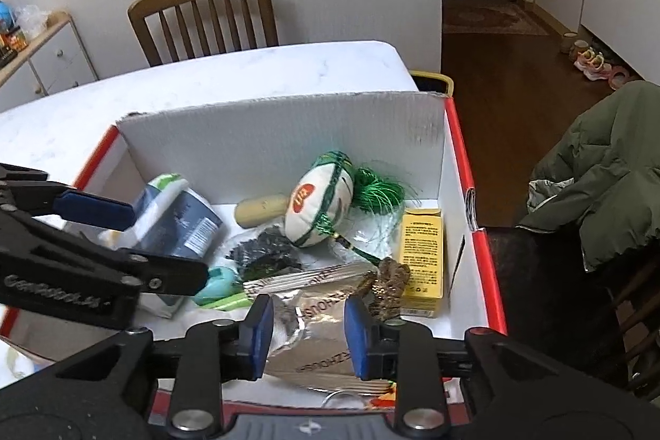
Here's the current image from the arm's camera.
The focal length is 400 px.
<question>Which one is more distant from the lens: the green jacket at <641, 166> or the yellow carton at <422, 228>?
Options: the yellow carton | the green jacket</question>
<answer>the green jacket</answer>
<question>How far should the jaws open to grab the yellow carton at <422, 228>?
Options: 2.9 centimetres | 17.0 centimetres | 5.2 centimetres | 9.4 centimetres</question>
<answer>2.9 centimetres</answer>
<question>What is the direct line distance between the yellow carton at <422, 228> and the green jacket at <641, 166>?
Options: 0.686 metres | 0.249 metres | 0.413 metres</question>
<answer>0.413 metres</answer>
